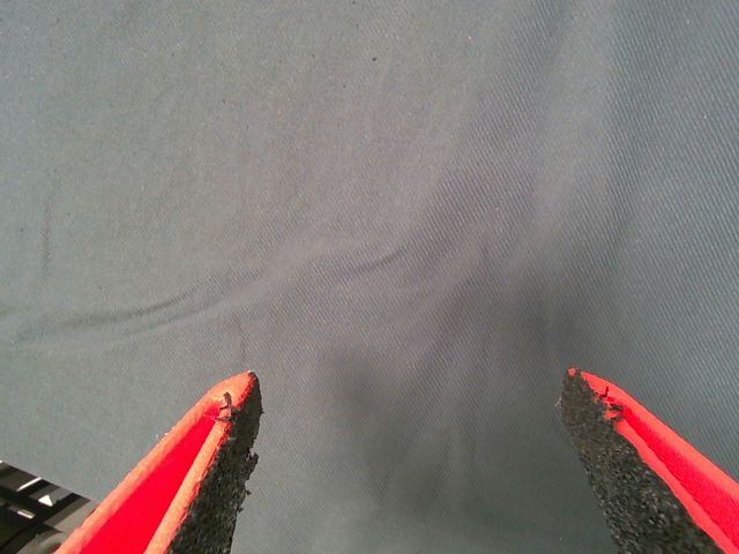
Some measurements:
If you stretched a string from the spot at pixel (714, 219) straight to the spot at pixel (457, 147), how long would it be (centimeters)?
Looks like 8.2 cm.
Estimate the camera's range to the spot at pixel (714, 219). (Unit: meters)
Roughly 0.136 m.
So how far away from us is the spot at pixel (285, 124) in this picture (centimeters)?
Maybe 14.2 cm.
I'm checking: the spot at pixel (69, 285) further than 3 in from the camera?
Yep
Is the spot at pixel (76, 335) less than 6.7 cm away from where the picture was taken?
Nope
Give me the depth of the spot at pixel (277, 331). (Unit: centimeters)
About 15.5 cm from the camera.
